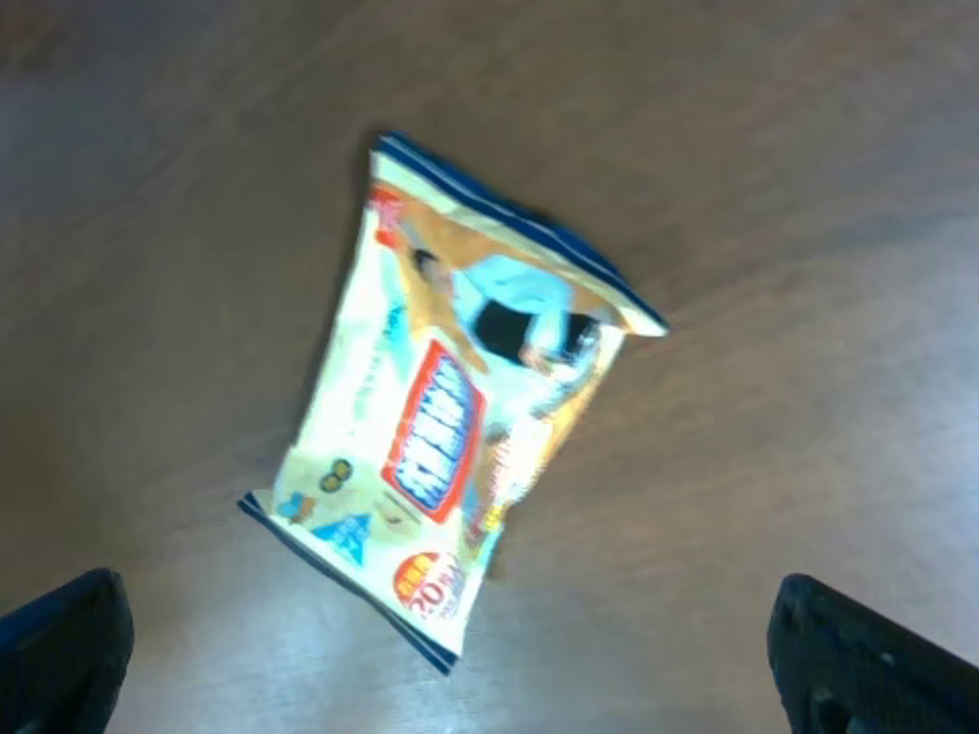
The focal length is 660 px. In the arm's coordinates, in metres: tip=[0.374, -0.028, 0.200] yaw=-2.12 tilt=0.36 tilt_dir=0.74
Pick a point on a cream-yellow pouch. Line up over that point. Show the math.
Cream-yellow pouch: pixel (490, 312)
Where the gripper would land: (612, 306)
Error right in the image ≈ -0.048 m
Error up in the image ≈ -0.005 m
Image right, in the arm's axes = (cos(yaw), sin(yaw)) = (cos(-2.12), sin(-2.12)) = (-0.522, -0.853)
Image up, in the arm's axes = (-sin(yaw), cos(yaw)) = (0.853, -0.522)
Move = error right · image right + error up · image up = -0.048 · (-0.522, -0.853) + (-0.005) · (0.853, -0.522) = (0.021, 0.044) m
Target = tip + move = (0.374, -0.028) + (0.021, 0.044) = (0.395, 0.016) m
Distance to move = √(0.021² + 0.044²) = 0.049 m
Lined up already (within 0.02 m)? 0.049 ≥ 0.02, so no
